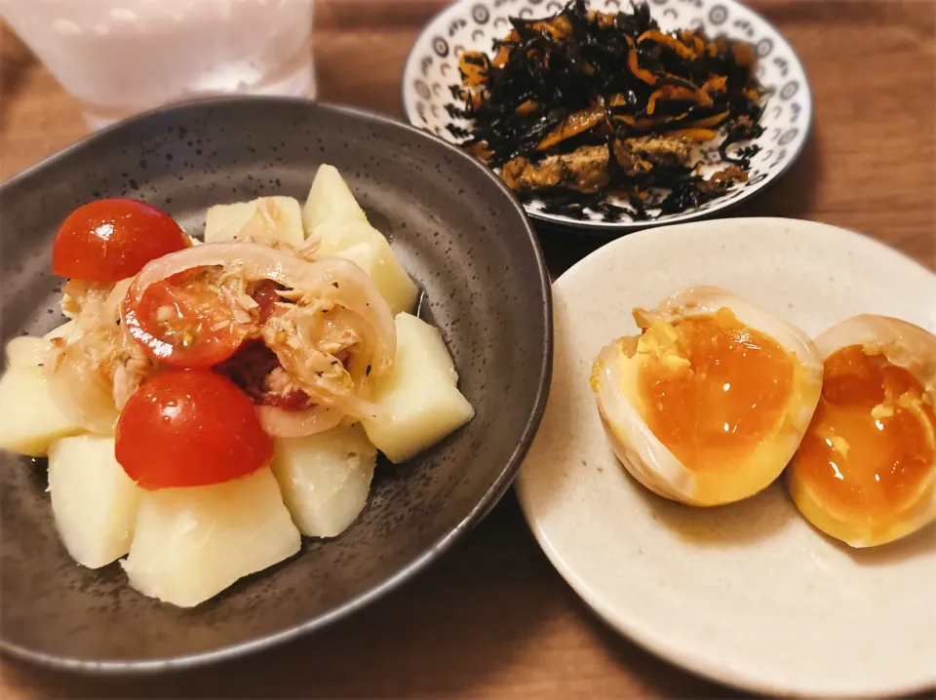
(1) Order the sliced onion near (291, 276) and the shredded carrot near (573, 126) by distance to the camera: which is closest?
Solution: sliced onion
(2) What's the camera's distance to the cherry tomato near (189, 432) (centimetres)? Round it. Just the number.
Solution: 17
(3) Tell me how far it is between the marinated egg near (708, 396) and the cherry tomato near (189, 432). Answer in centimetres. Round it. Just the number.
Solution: 10
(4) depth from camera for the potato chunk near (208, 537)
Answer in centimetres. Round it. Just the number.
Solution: 17
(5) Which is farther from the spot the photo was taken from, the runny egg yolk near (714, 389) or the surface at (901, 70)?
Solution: surface at (901, 70)
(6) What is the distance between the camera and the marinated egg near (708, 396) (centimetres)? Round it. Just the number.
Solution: 18
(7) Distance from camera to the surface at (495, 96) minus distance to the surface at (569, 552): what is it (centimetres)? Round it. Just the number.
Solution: 10
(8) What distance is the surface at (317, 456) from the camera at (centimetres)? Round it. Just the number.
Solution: 18
